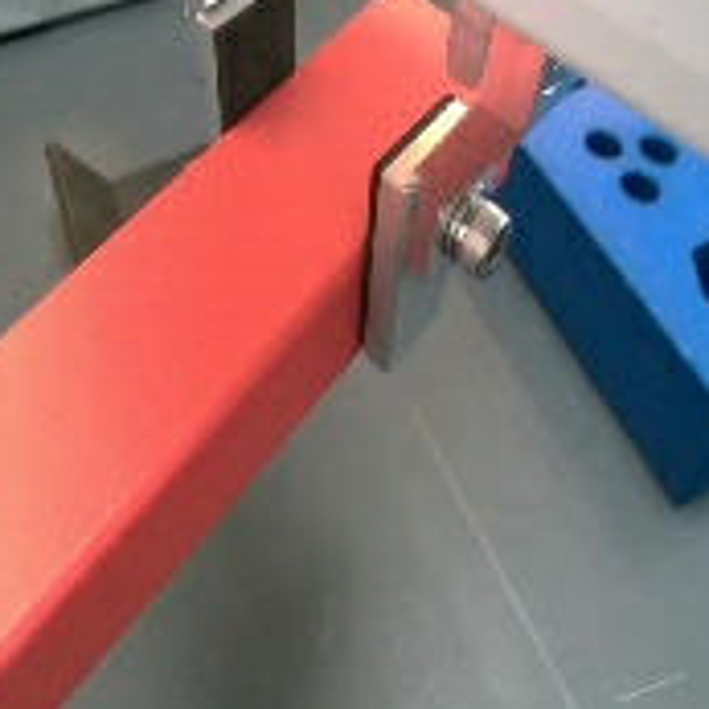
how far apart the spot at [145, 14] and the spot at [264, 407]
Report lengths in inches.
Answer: 16.4 inches.
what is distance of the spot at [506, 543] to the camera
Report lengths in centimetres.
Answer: 27.7 centimetres.
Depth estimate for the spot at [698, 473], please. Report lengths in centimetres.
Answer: 27.6 centimetres.
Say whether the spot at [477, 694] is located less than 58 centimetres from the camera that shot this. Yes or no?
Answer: Yes.
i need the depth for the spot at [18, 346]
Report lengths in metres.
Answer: 0.118 metres.
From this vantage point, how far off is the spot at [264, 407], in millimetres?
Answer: 127 millimetres.
